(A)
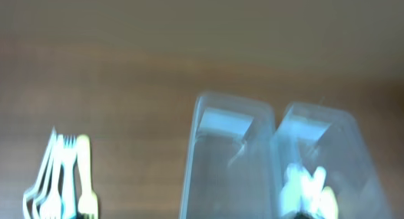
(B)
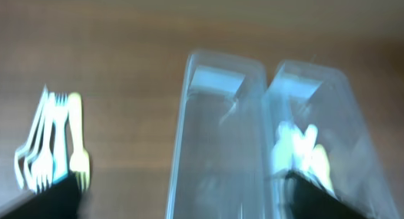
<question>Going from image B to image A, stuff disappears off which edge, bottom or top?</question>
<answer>bottom</answer>
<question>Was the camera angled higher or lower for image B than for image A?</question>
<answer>lower</answer>
